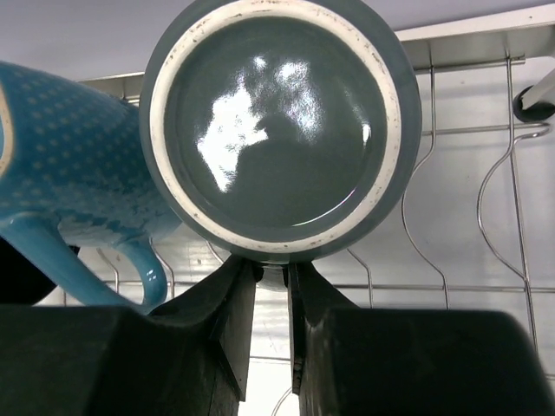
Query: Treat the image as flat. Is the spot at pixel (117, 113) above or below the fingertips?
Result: Above
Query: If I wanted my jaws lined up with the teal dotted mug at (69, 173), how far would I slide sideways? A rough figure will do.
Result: Left: 7 cm
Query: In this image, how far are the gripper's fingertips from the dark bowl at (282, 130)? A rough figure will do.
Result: 6 cm
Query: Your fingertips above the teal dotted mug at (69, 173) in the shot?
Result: No
